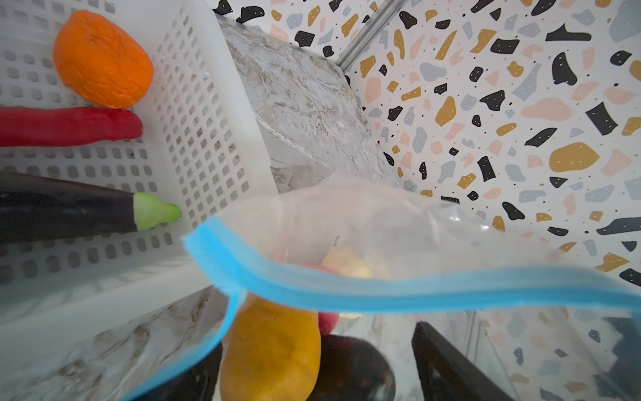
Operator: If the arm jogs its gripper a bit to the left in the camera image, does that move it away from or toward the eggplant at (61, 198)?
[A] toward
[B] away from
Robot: [A] toward
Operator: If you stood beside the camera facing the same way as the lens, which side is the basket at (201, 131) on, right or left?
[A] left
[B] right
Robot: [A] left
